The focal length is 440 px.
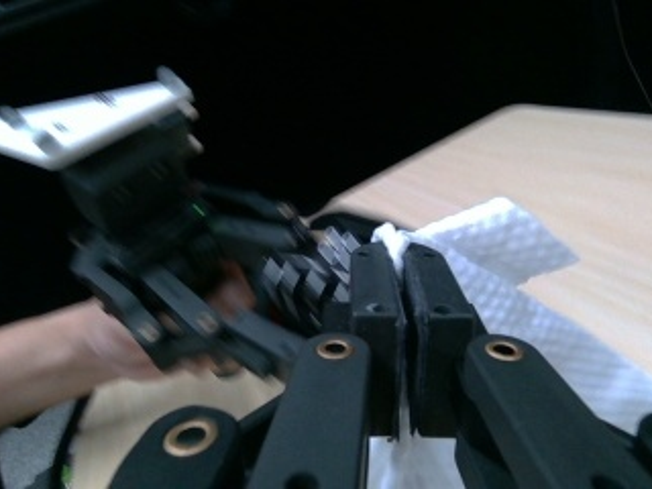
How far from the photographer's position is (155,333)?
16.2 cm

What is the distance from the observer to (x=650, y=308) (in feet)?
0.813

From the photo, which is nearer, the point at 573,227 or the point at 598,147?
the point at 573,227

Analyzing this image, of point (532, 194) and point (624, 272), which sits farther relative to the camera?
point (532, 194)

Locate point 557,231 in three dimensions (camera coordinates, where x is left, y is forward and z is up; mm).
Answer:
(-182, 338, 10)

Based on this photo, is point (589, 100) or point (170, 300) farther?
point (589, 100)

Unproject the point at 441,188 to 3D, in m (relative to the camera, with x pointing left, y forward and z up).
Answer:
(-0.123, 0.467, 0.060)

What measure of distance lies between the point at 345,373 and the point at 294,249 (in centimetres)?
12.6

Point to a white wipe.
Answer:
[516,276]

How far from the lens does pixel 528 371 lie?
0.061 metres

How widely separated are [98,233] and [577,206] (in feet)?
1.135

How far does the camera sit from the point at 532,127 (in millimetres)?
518

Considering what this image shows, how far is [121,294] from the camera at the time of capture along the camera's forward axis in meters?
0.176

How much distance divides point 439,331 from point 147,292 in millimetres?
148

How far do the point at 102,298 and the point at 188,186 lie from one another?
0.197 feet

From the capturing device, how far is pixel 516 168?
44.7 centimetres

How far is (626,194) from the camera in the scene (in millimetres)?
345

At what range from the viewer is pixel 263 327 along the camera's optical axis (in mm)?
151
